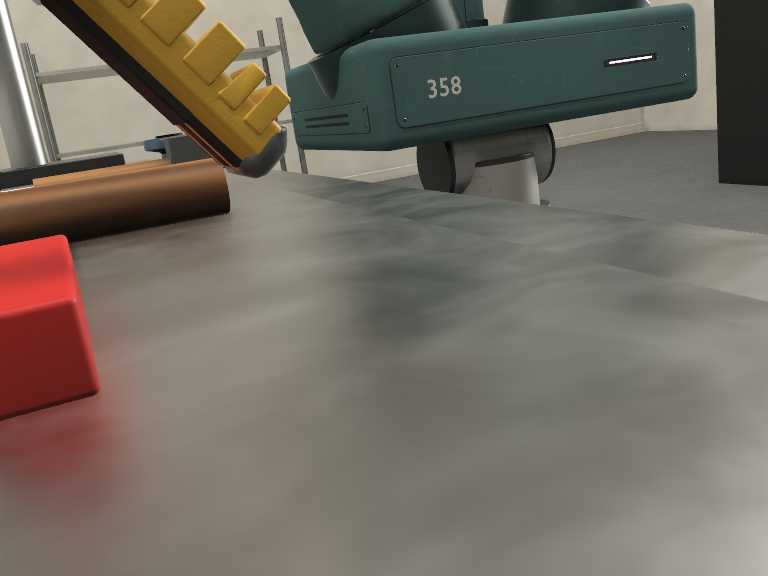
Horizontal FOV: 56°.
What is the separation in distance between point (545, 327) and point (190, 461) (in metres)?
0.08

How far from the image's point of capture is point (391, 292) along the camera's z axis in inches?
8.42

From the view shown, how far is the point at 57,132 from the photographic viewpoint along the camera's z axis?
7103 millimetres

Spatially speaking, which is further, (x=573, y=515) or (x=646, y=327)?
(x=646, y=327)

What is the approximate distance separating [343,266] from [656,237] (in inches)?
4.19

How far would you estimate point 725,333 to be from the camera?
0.15 metres

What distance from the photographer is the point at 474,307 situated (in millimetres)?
187

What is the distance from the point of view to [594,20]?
0.71 meters

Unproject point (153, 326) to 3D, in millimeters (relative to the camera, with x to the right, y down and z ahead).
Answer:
(-69, 12, 215)

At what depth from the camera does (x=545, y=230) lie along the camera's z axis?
0.881 ft

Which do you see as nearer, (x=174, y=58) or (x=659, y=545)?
(x=659, y=545)

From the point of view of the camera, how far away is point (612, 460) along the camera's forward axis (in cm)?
10.5

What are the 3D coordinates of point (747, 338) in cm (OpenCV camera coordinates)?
(7.2, 1.0, 14.1)

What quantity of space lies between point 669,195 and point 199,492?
5.29 m

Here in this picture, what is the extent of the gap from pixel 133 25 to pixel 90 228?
10.46 inches

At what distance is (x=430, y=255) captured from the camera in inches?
10.05

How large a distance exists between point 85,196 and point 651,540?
0.40m

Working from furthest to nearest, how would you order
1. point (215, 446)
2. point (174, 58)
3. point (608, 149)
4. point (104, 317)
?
point (608, 149), point (104, 317), point (174, 58), point (215, 446)

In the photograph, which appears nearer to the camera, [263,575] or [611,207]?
[263,575]

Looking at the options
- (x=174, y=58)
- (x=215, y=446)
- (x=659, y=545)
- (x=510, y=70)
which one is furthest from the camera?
(x=510, y=70)

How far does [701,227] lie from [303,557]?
193 mm

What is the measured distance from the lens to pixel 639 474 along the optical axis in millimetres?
100

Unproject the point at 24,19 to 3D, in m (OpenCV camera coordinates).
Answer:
(-3.414, -2.550, 6.824)
